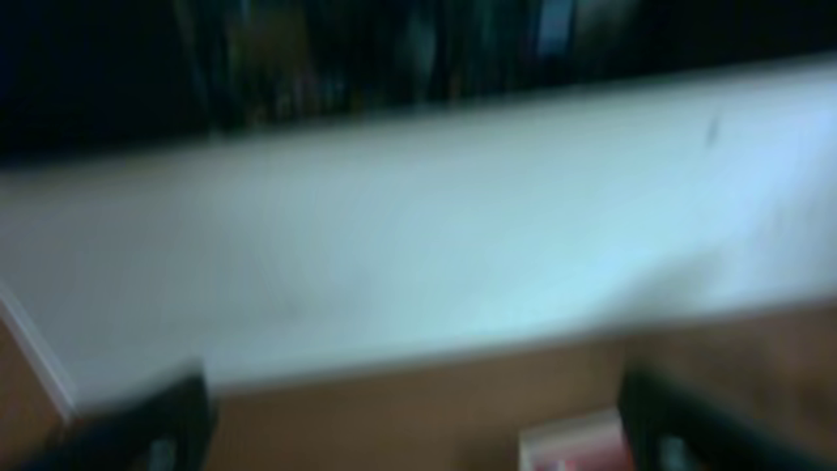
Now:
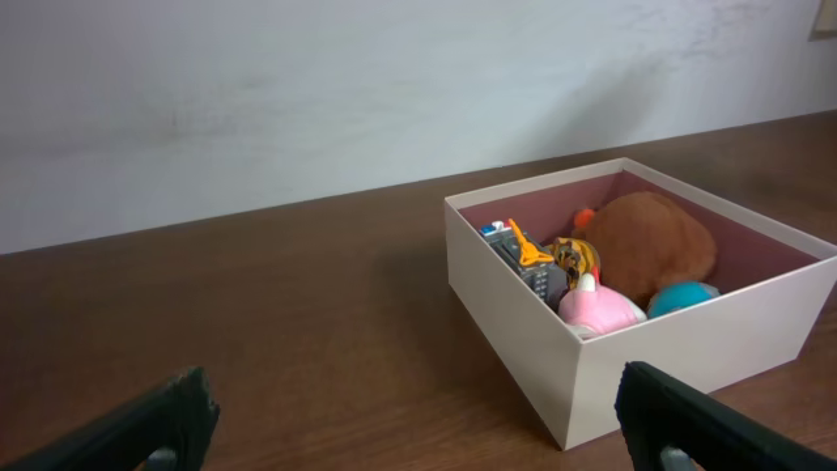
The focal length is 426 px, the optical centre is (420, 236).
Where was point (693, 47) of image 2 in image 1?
[756, 236]
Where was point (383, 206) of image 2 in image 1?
[461, 377]
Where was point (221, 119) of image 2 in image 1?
[333, 302]
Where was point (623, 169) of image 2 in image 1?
hidden
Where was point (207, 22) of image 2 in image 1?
[329, 238]
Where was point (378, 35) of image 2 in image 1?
[465, 241]
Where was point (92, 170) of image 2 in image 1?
[232, 338]
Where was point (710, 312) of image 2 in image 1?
out of view
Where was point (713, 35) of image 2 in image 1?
[777, 225]
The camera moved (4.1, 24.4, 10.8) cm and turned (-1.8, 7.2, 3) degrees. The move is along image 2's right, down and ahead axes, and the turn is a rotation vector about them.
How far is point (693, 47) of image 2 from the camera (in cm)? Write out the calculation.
Same point in image 1: (756, 236)
Lens distortion: small
Without the rotation = (756, 236) rotated by (1.8, -7.2, -3) degrees = (676, 208)
Shift in y = 208 - 47 = 161 px
Pixels from centre = 208 - 236 = -28 px
Depth = (focal length · move down - pixels from centre · move ahead) / shift = (426 · 24.4 - (-28) · 10.8) / 161 = (10394.4 - (-302.4)) / 161 = 10696.8 / 161 = 66.4 cm
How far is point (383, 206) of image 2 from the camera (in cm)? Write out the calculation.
Same point in image 1: (461, 377)
Lens distortion: small
Without the rotation = (461, 377) rotated by (1.8, -7.2, -3) degrees = (414, 361)
Shift in y = 361 - 206 = 155 px
Pixels from centre = 361 - 236 = 125 px
Depth = (focal length · move down - pixels from centre · move ahead) / shift = (426 · 24.4 - 125 · 10.8) / 155 = (10394.4 - 1350) / 155 = 9044.4 / 155 = 58.4 cm
